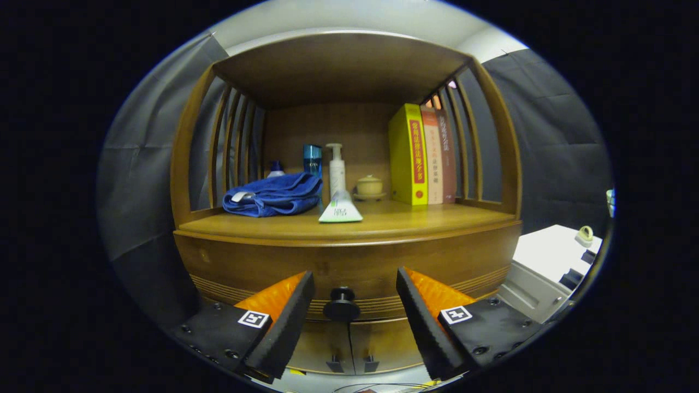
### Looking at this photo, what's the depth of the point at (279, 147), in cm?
54.6cm

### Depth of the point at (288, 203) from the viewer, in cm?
30.9cm

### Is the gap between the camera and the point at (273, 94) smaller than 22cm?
no

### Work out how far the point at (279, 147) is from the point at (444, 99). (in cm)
55.5cm

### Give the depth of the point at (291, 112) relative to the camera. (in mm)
535mm

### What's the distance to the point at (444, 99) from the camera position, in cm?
37.7cm

